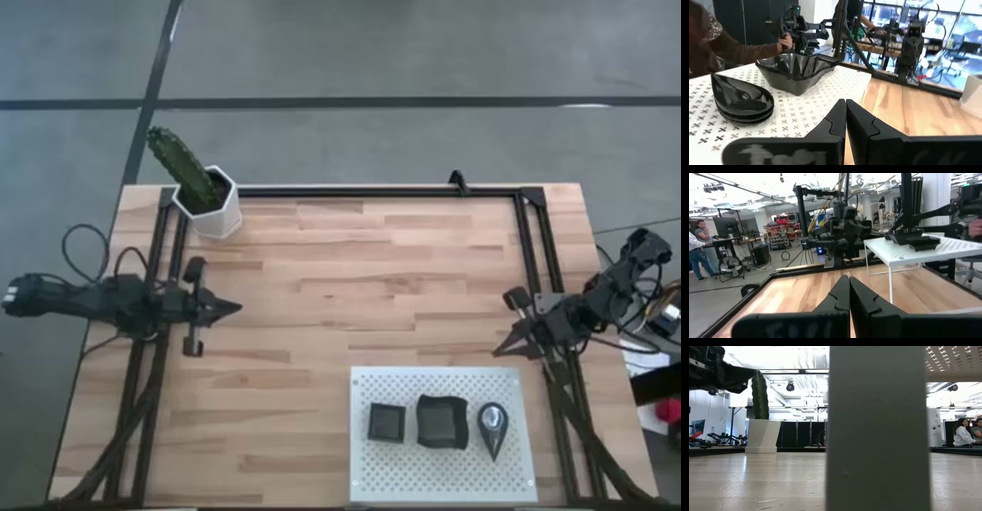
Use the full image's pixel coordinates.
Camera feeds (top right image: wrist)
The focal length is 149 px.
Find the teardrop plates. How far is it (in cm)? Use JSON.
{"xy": [741, 103], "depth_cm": 15.1}
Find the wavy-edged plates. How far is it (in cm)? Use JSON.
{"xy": [796, 68], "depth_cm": 27.8}
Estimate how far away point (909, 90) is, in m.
0.697
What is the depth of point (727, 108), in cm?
14.0
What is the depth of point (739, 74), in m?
0.254
